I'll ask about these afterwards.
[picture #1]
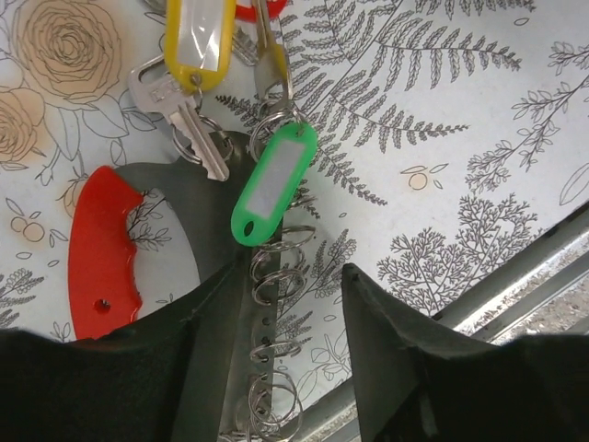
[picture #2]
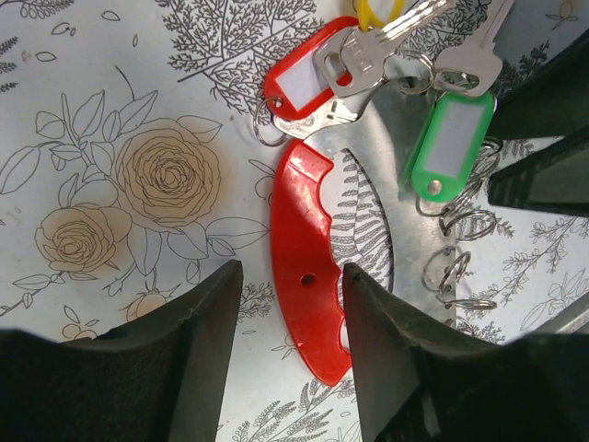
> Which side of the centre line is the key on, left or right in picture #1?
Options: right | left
left
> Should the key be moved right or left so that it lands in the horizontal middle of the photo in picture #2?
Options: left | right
left
